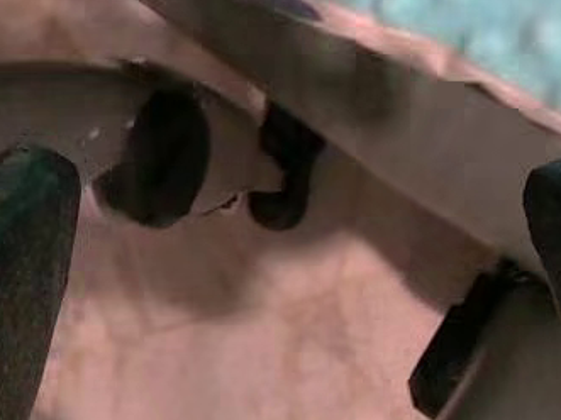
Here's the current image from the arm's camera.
Please identify which of point [324, 327] and point [177, 207] is nearest the camera. Tell me briefly. Answer: Between point [324, 327] and point [177, 207], the one that comes first in depth is point [177, 207].
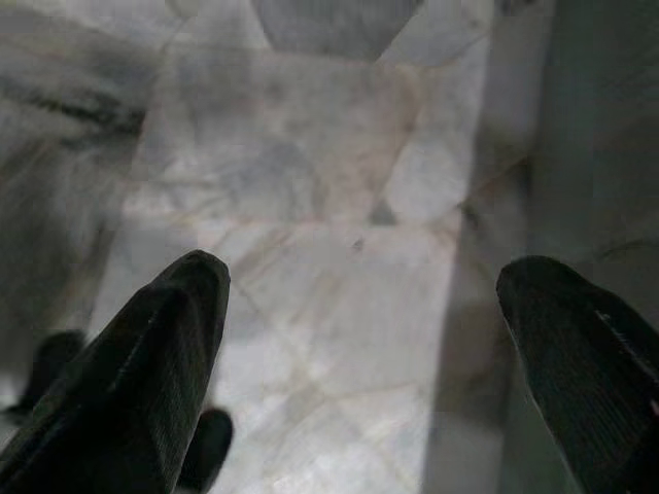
Please identify which of point [345, 169] and point [570, 314] is nearest the camera. Tell me briefly. Answer: Between point [345, 169] and point [570, 314], the one that comes first in depth is point [570, 314].
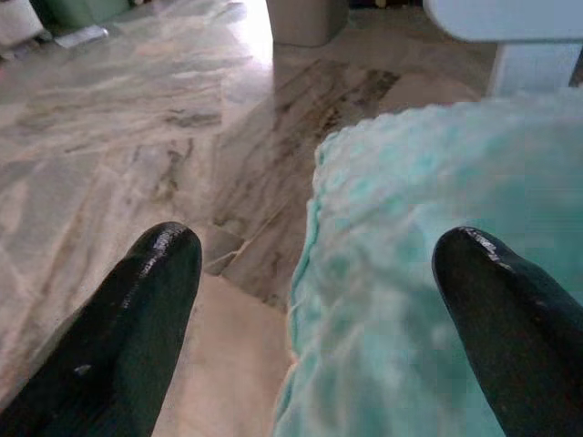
Please identify which of point [46, 147] and point [258, 306] is nearest the camera. Tell me briefly. Answer: Between point [46, 147] and point [258, 306], the one that comes first in depth is point [258, 306].
